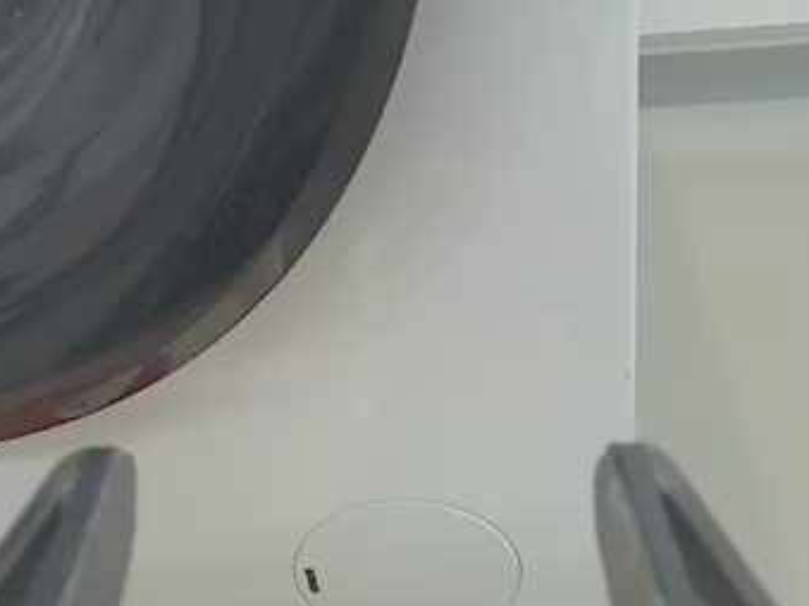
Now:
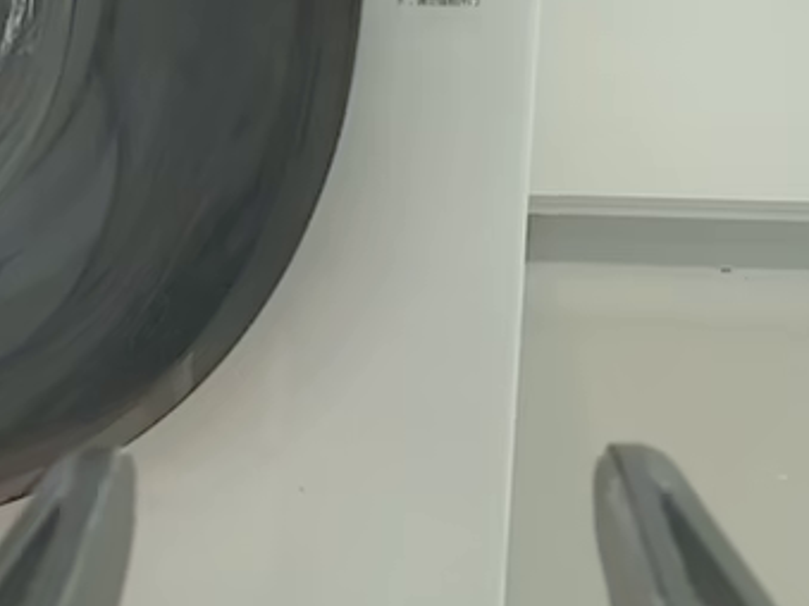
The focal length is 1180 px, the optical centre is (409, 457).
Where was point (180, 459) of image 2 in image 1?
[273, 347]
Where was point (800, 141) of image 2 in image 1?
out of view
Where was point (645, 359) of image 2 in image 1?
[753, 201]
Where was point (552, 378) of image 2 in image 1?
[655, 230]
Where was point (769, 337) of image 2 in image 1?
out of view
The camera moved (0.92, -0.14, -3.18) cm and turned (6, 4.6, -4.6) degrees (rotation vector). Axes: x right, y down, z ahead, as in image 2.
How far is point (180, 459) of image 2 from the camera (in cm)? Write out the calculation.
Same point in image 1: (273, 347)
Lens distortion: small
With the camera's turn undone = (273, 347) rotated by (-6, -4.6, 4.6) degrees = (181, 456)
Parallax in y = 456 - 459 = -3 px, too small to triangulate
Depth ≈ 51.1 cm
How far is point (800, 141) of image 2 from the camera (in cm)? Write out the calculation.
Same point in image 1: out of view, so can't triangulate
Depth ≈ 104.4 cm
